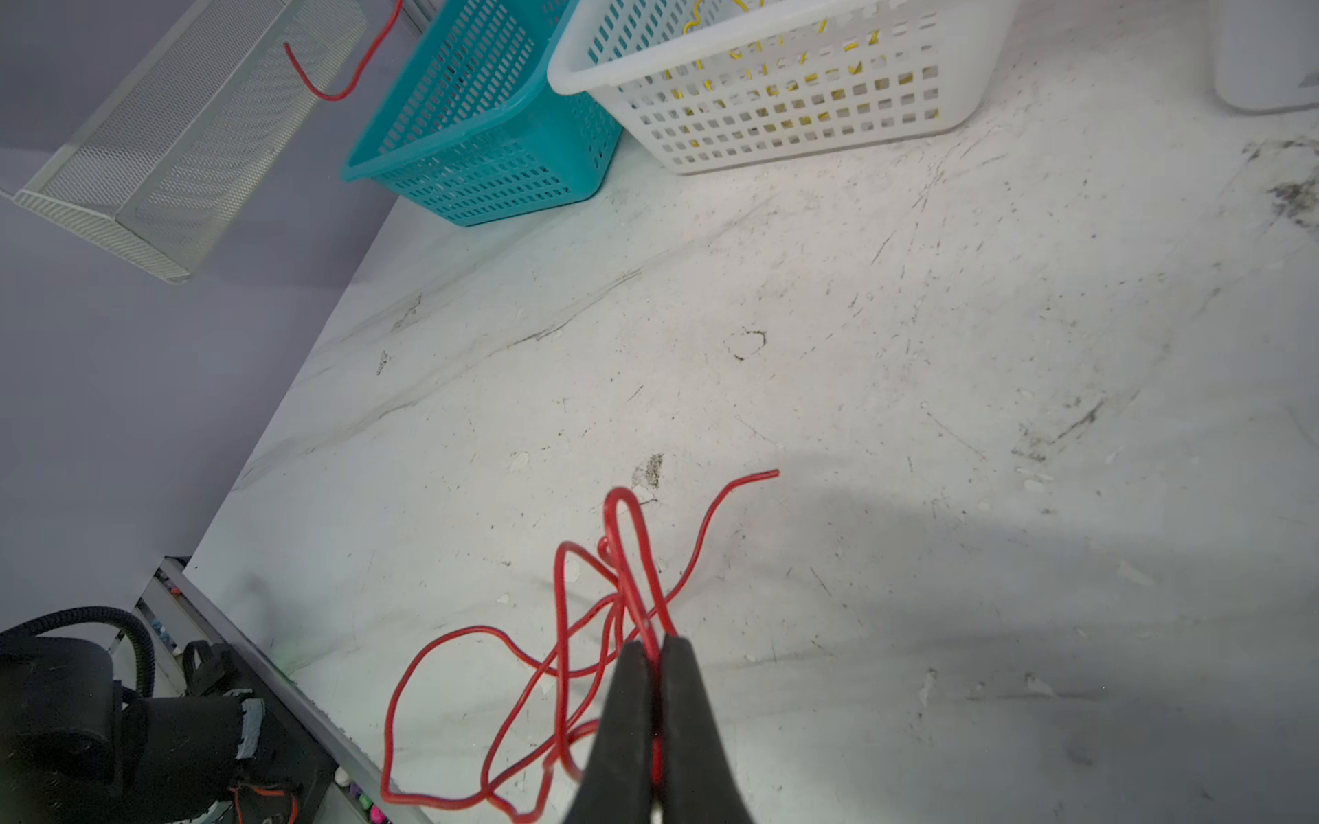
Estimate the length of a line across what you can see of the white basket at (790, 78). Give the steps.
True span ≈ 22.9 cm
Edges: (552, 86), (985, 86)
Span in pixels = 985 - 552 = 433 px
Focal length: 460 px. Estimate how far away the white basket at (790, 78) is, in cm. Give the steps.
Depth = focal length * true span / span in pixels = 460 * 22.9 / 433 = 24.3 cm
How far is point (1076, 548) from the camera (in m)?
0.163
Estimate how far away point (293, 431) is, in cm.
48.4
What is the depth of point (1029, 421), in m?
0.185
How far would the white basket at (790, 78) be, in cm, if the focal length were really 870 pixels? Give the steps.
Depth = focal length * true span / span in pixels = 870 * 22.9 / 433 = 46.0 cm
